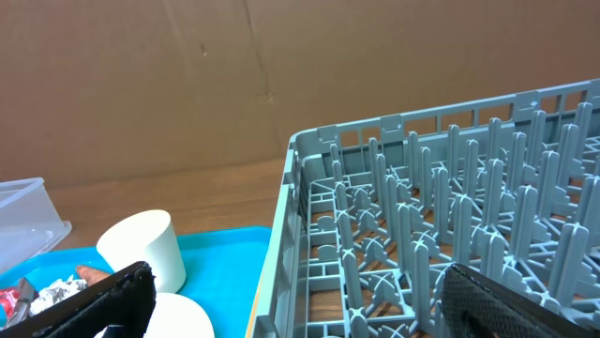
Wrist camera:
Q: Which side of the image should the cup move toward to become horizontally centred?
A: right
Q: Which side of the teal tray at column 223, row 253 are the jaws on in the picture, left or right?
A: right
